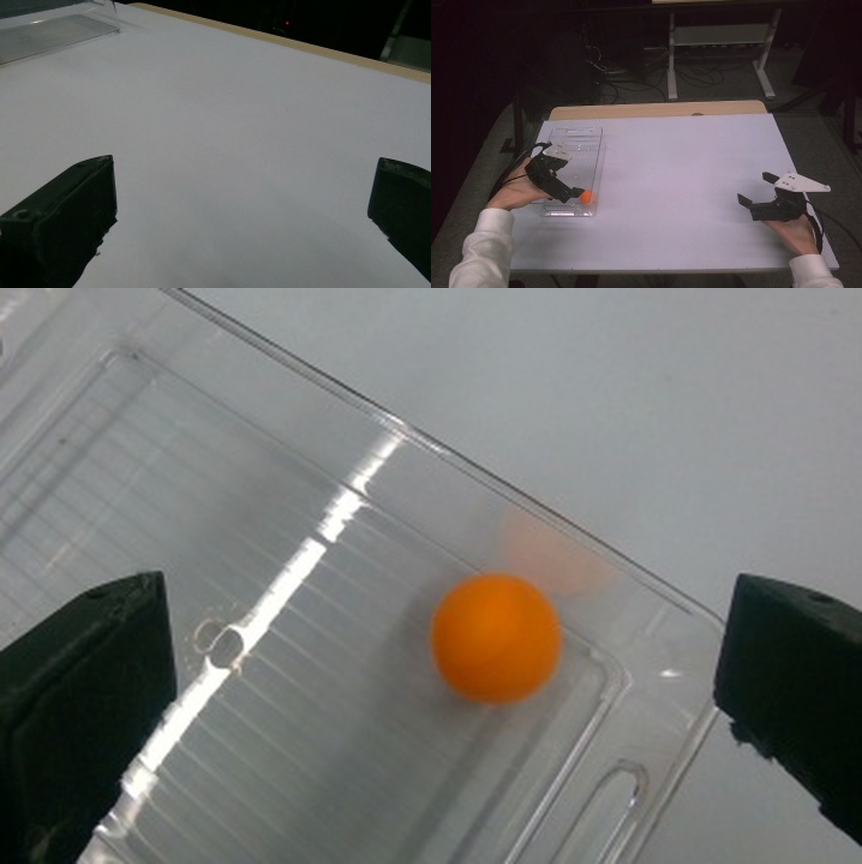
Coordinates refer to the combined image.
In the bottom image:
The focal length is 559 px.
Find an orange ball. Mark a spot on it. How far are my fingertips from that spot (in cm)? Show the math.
Where the fingertips would meet: pixel (442, 592), depth: about 11.4 cm
Orange ball: pixel (496, 635), depth: about 16.0 cm
Ahead = object depth - fingertip depth = 16.0 - 11.4 = 4.6 cm
Right of the fingertips: about 1.9 cm
Down from the fingertips: about 1.6 cm
Straight-line distance = sqrt(ahead^2 + right^2 + down^2) = sqrt(4.6^2 + 1.9^2 + 1.6^2) = 5.2 cm
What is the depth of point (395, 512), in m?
0.220
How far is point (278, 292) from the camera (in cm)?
25.7
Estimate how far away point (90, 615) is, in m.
0.073
